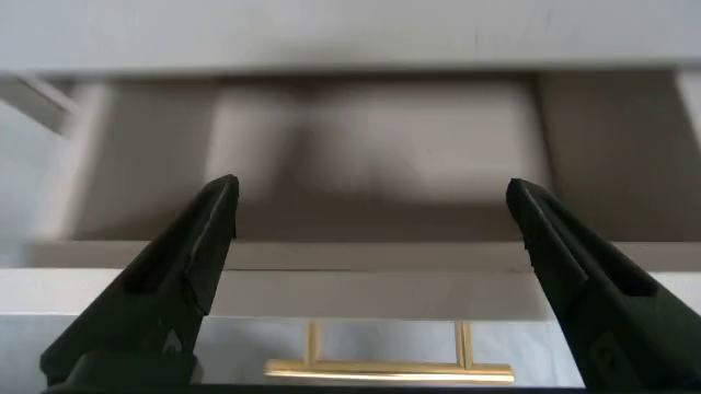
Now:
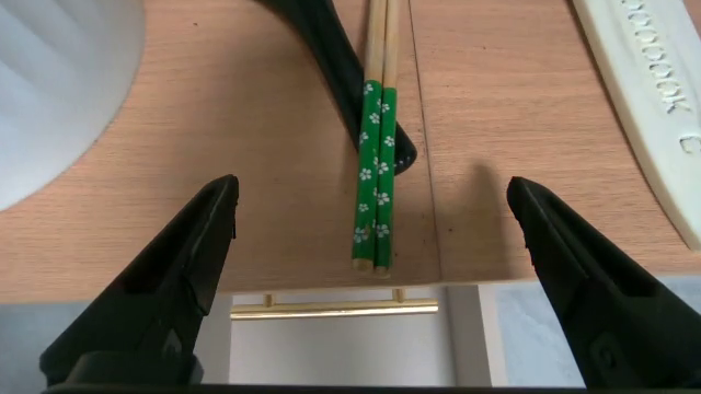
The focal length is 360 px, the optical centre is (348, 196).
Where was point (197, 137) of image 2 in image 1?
out of view
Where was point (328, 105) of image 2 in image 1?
out of view
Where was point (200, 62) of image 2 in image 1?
out of view
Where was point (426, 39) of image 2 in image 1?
out of view
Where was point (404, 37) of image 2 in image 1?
out of view
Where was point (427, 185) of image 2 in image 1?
out of view
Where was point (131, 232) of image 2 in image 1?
out of view
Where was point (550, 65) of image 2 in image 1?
out of view
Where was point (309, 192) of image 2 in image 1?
out of view
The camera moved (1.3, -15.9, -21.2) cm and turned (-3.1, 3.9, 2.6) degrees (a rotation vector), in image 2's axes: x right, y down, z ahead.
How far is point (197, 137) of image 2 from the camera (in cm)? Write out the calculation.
Match in image 1: out of view, so can't triangulate
Estimated depth ≈ 17.6 cm
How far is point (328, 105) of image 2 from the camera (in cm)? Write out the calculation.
Match in image 1: out of view, so can't triangulate
Estimated depth ≈ 18.4 cm
